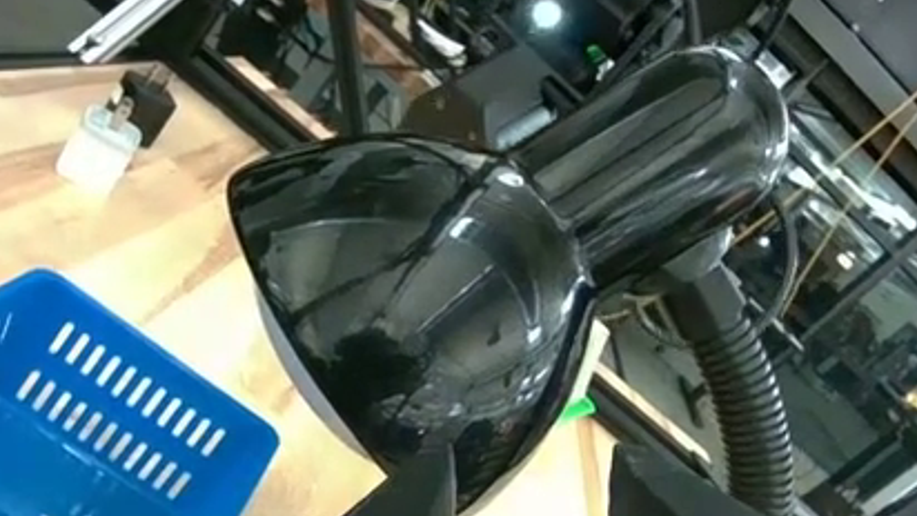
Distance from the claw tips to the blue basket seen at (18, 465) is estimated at twenty-five centimetres.
